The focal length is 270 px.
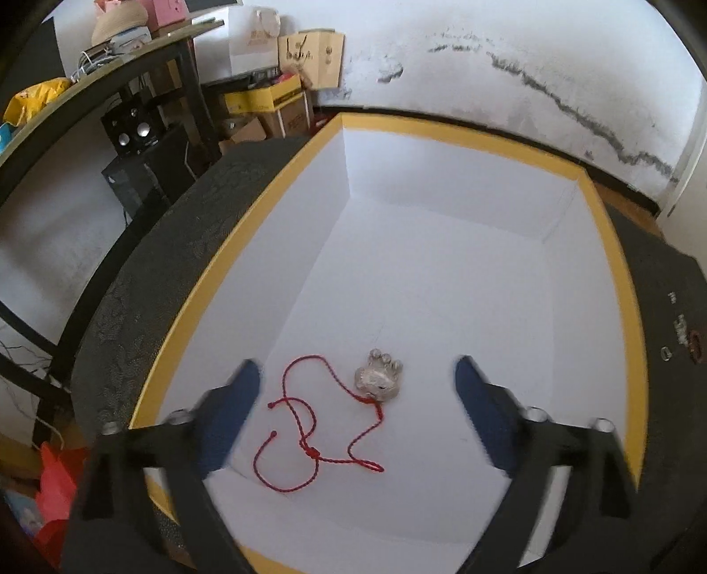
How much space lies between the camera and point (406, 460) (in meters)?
0.158

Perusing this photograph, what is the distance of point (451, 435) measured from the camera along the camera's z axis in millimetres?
165

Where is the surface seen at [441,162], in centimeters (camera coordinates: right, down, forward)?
(8.2, -11.6, 22.6)

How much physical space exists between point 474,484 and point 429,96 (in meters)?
1.558

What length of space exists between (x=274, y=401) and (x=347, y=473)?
2.95 inches

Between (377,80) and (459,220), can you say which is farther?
(377,80)

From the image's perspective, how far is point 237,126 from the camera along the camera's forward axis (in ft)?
3.058

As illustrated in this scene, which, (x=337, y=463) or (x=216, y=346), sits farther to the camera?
(x=337, y=463)

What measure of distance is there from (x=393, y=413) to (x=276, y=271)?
13.1 centimetres

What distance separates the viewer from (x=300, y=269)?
22.6 cm

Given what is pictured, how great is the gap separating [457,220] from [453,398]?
0.182 metres

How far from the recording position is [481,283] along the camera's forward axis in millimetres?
230

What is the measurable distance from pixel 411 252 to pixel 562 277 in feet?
0.498

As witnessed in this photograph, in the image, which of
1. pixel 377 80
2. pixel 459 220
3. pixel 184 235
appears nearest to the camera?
pixel 459 220

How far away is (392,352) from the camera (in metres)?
0.203

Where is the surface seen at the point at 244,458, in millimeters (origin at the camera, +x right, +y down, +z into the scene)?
(-79, 126, 159)

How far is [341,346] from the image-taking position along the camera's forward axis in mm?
208

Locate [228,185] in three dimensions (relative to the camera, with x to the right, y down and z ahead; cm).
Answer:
(-18.4, -14.9, 34.9)

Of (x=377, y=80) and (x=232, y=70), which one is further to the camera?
(x=377, y=80)

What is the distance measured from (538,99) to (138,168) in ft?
5.828

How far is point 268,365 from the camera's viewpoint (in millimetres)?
200

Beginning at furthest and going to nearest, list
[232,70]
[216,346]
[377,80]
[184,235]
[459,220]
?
1. [377,80]
2. [232,70]
3. [184,235]
4. [459,220]
5. [216,346]

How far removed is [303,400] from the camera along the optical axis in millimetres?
185
